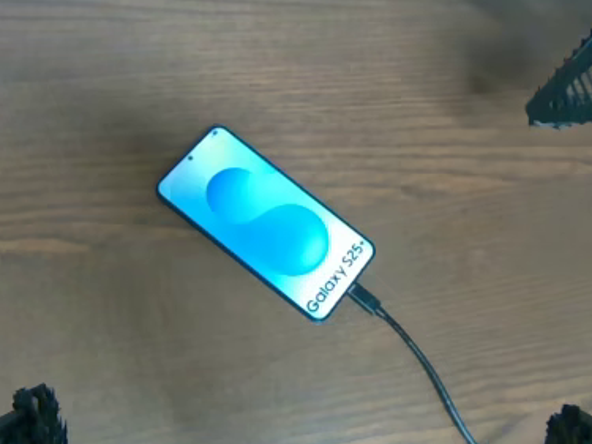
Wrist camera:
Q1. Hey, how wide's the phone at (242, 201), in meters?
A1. 0.072 m

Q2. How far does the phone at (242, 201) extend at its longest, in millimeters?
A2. 155 mm

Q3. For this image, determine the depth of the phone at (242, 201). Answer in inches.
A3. 14.9 in

